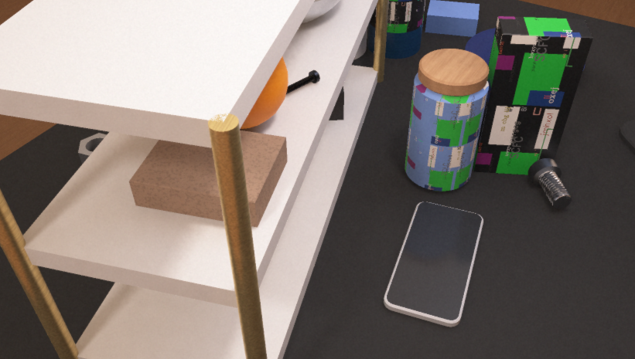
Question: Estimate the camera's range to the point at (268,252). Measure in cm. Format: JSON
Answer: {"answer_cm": 41.2}

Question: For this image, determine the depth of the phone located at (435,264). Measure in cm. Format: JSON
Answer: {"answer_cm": 57.4}

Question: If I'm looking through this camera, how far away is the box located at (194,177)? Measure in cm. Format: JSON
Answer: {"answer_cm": 42.2}

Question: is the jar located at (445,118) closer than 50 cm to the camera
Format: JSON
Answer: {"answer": false}

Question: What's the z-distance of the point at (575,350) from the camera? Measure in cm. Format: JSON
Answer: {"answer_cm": 51.4}

